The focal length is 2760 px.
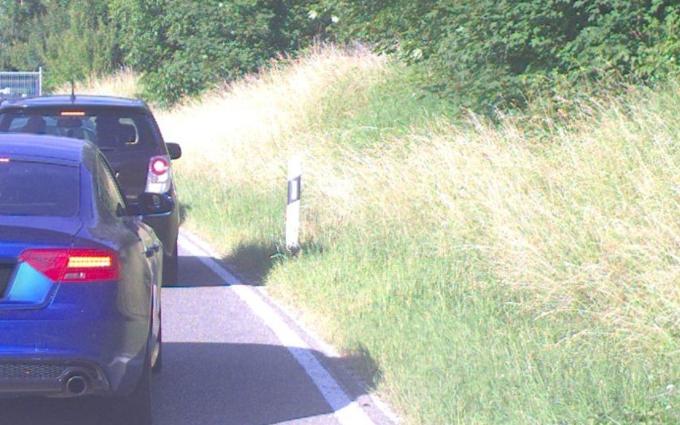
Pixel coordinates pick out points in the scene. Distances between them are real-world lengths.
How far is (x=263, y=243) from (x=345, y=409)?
14.2 m

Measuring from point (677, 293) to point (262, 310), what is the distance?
5728mm

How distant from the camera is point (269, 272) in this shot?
2560 centimetres

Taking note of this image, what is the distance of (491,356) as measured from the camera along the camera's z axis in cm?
1481

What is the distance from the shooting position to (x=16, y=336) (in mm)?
11807

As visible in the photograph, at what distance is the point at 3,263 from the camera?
11.9 m

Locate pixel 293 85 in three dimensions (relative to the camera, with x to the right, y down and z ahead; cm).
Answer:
(-116, -314, 6874)

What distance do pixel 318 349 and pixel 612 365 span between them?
12.9ft

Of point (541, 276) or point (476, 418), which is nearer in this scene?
point (476, 418)

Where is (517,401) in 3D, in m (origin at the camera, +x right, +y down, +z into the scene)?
(0.84, 0.89, 13.17)

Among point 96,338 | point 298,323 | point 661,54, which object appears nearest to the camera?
point 96,338

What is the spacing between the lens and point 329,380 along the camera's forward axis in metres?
15.5

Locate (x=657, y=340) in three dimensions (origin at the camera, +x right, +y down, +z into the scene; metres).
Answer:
(1.75, 0.70, 15.26)

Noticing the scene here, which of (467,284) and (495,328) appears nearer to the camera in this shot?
(495,328)

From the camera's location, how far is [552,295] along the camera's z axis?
60.5 feet

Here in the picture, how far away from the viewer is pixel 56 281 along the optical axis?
11.8m

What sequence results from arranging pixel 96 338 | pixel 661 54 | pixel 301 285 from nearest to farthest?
pixel 96 338, pixel 301 285, pixel 661 54

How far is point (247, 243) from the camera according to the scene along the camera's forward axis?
95.5 ft

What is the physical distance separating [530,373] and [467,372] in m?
0.69

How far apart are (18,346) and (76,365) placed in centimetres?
27

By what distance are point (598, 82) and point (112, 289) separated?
24.0m

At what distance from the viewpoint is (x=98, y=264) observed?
1201 cm

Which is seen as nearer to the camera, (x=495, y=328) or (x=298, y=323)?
(x=495, y=328)
